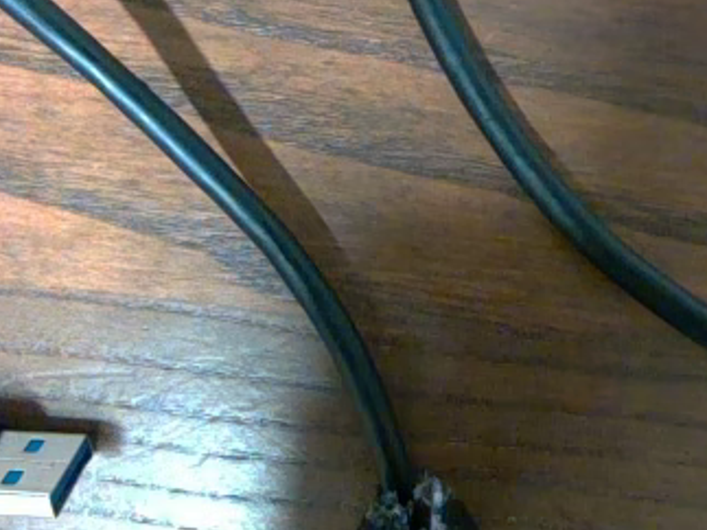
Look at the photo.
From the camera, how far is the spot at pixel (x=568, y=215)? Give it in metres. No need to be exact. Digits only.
0.09

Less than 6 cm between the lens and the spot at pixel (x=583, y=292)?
nope

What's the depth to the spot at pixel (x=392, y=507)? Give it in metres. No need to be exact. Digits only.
0.09

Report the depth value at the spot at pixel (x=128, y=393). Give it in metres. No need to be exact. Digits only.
0.10

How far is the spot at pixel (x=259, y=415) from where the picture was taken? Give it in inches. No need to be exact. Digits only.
4

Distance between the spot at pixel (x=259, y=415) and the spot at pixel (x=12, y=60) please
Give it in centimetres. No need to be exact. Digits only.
6

